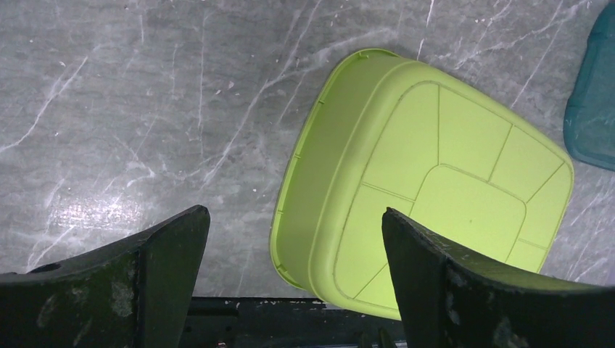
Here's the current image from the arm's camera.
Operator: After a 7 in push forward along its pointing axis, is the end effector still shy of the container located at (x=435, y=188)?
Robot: no
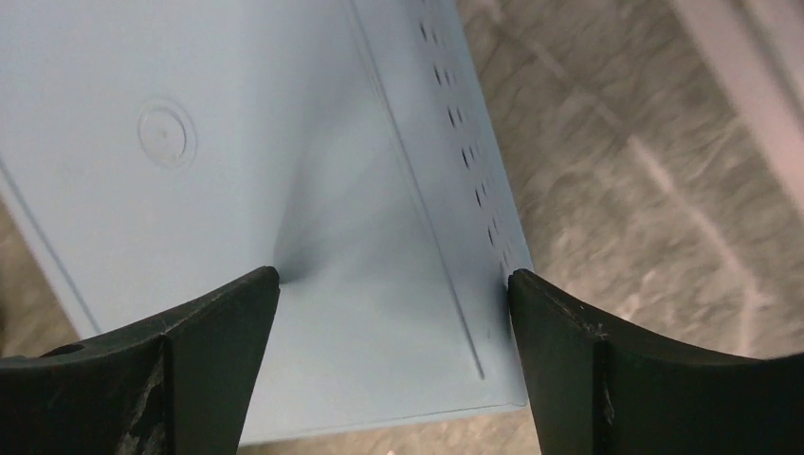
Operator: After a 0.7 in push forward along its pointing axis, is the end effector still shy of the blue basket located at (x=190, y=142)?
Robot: yes
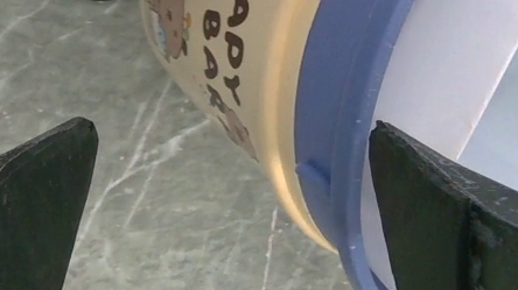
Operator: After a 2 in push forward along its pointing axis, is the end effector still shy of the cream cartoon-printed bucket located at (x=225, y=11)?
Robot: yes
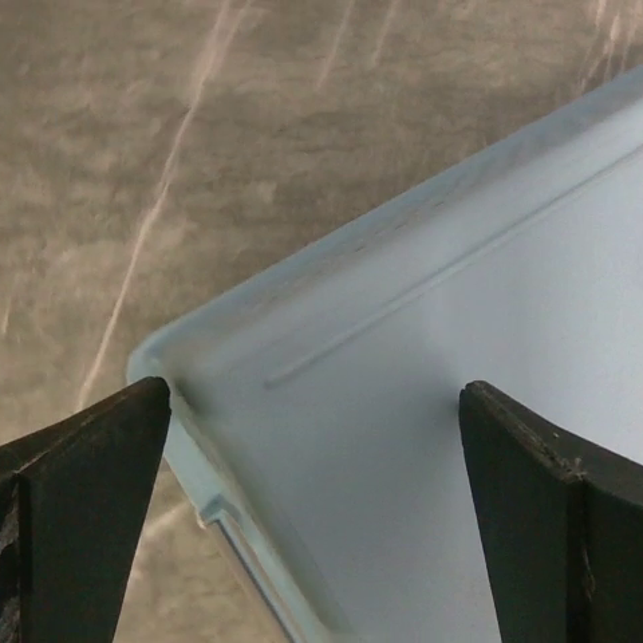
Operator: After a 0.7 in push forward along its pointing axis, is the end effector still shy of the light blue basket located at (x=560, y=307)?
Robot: yes
